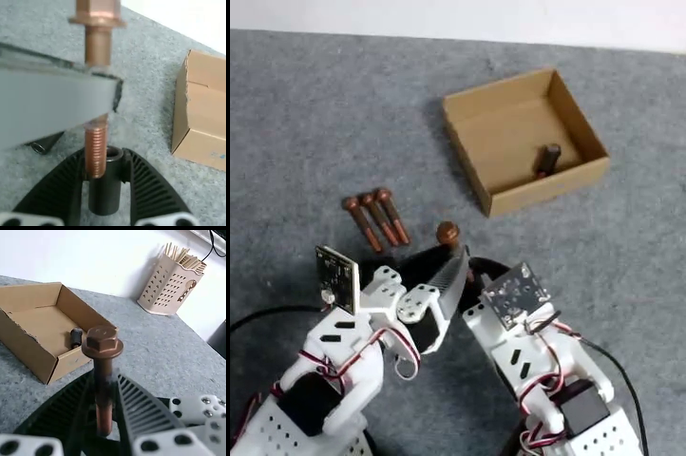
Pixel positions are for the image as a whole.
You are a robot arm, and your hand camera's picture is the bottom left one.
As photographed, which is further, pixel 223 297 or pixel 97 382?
pixel 223 297

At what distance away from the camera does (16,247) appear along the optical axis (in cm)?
40.8

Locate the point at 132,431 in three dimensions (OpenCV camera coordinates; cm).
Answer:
(0.7, 3.4, 8.1)

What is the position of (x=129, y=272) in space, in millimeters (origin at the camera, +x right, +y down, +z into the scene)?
(44, -194, 583)

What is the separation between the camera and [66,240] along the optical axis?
1.460 feet

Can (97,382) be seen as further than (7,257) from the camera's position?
No

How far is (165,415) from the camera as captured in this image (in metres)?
0.087

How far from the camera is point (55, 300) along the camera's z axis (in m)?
0.418

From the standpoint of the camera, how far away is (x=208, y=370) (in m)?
0.514

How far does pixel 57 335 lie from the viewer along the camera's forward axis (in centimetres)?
35.9

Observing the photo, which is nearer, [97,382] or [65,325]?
[97,382]

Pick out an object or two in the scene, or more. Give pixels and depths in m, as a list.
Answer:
- copper bolt [102,344]: 0.098 m
- box [16,340]: 0.275 m

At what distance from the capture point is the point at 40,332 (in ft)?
1.132

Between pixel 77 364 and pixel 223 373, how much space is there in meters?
0.398

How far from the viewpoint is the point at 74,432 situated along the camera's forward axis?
0.082 metres

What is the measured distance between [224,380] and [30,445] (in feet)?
1.752

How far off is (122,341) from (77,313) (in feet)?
0.361

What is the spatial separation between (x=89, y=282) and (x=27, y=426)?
1.642 feet
